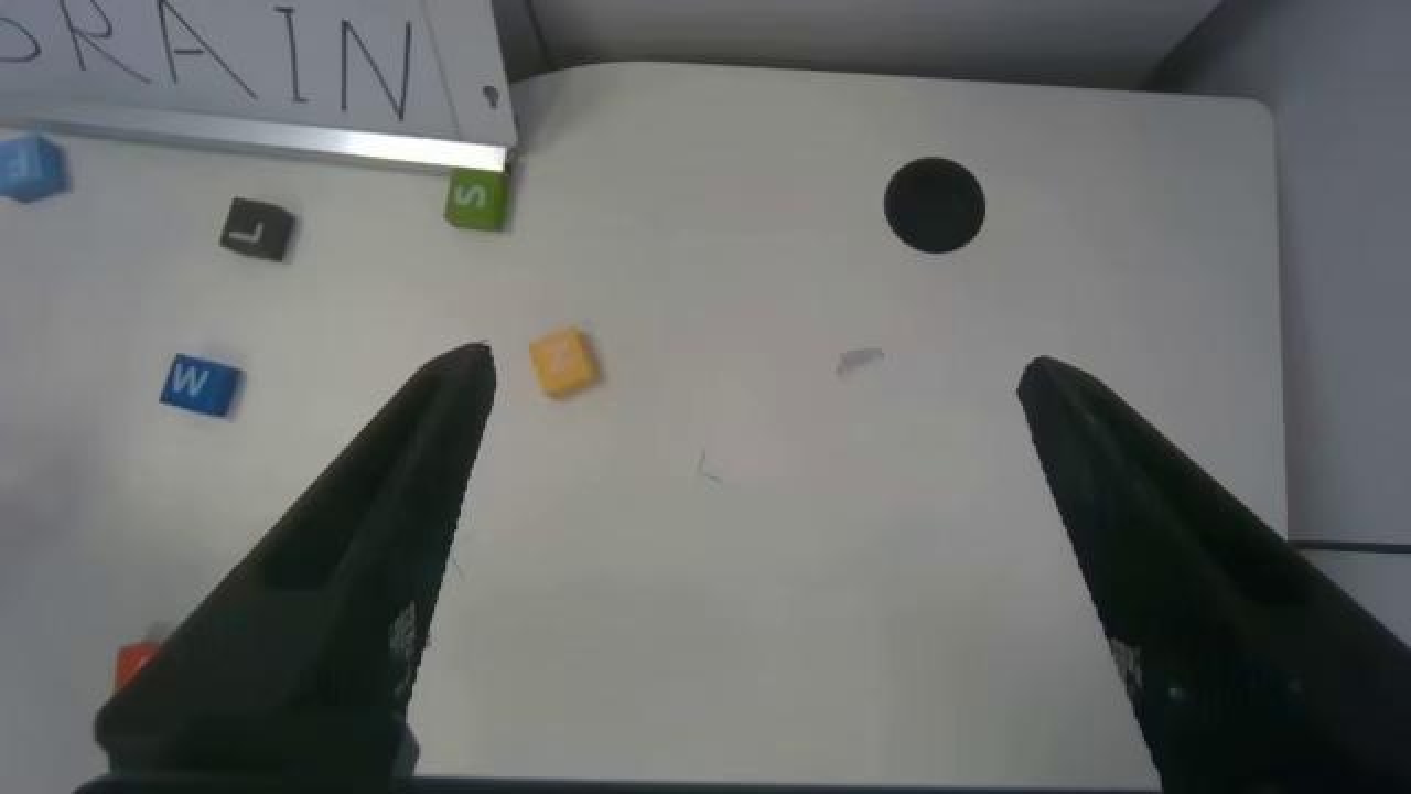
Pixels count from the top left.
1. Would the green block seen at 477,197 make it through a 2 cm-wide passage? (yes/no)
No
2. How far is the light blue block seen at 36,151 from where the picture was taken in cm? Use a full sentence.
The light blue block seen at 36,151 is at a depth of 41.8 cm.
